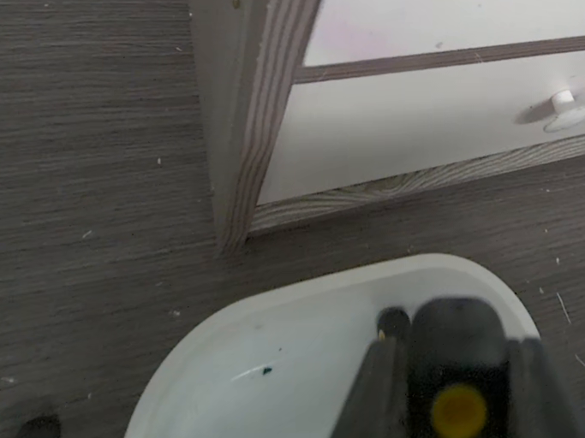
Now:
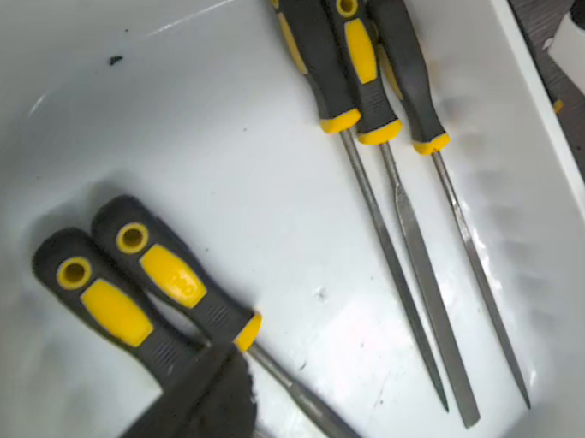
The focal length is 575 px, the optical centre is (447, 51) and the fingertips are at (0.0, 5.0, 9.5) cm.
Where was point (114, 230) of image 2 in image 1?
out of view
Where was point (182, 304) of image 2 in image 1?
out of view
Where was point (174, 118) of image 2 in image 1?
[287, 423]
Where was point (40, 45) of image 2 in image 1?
[231, 352]
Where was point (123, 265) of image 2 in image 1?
out of view
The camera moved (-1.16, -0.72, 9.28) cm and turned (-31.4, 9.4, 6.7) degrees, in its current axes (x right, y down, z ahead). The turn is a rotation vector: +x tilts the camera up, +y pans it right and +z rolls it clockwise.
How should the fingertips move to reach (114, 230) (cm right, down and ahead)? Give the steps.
Same point in image 1: out of view, so can't triangulate
Depth by eye: about 16.8 cm
Right of the camera: about -9.8 cm
Down from the camera: about 4.9 cm
From the fingertips = (right, down, depth) - fingertips = (-9.8, 4.9, 16.8) - (0.0, 5.0, 9.5) = (-9.8, -0.1, 7.3) cm
Is that point where the fingertips would close? no
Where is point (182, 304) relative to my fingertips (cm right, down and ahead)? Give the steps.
Same point in image 1: out of view, so can't triangulate
Depth by eye: about 17.3 cm
Right of the camera: about -8.0 cm
Down from the camera: about 7.2 cm
From the fingertips = (right, down, depth) - fingertips = (-8.0, 7.2, 17.3) - (0.0, 5.0, 9.5) = (-8.0, 2.2, 7.8) cm
Is that point where the fingertips would close? no
